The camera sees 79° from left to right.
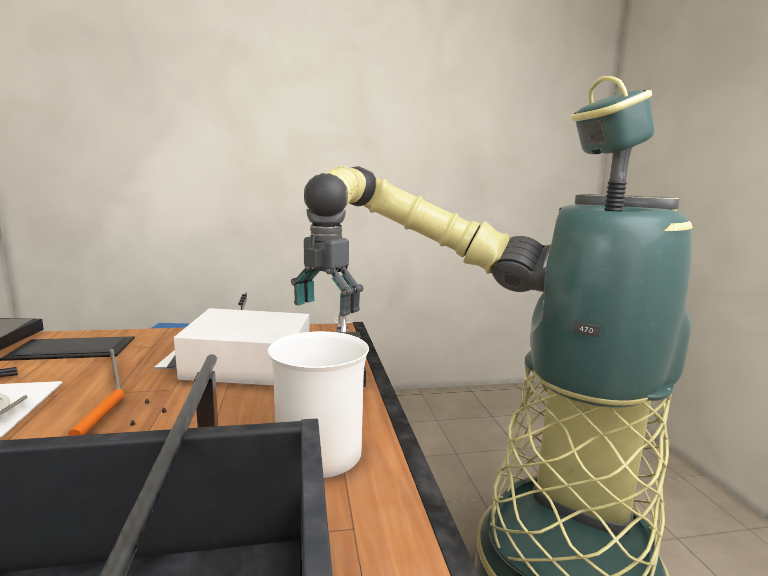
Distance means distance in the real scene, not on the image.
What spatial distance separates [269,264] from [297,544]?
203.7cm

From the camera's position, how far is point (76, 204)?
2335mm

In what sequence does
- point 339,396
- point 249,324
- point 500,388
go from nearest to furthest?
point 339,396 < point 249,324 < point 500,388

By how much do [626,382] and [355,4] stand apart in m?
2.192

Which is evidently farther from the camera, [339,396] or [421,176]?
[421,176]

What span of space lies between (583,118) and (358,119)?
158.3 cm

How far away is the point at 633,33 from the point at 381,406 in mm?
2606

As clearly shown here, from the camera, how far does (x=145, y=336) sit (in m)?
1.527

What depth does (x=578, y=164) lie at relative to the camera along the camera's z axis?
9.090 ft

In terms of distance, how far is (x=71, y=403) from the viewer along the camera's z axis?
3.530 feet

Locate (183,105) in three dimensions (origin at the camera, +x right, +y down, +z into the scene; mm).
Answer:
(-1000, -910, 2319)

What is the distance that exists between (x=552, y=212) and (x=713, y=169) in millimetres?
868

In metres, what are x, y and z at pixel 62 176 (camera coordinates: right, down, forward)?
(-1.587, -0.550, 2.295)

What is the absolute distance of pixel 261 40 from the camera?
231.5 centimetres

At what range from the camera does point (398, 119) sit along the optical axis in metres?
2.523

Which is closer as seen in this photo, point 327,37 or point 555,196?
point 327,37

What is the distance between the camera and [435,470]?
6.898 feet

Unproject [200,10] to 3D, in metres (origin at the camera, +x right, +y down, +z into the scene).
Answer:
(-0.883, -1.336, 2.238)

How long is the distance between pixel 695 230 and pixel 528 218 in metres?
0.867

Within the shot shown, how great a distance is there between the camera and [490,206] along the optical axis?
8.961ft

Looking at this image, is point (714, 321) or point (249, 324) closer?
point (249, 324)

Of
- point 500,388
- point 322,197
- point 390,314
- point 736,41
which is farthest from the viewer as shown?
point 500,388

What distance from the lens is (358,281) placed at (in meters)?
2.691
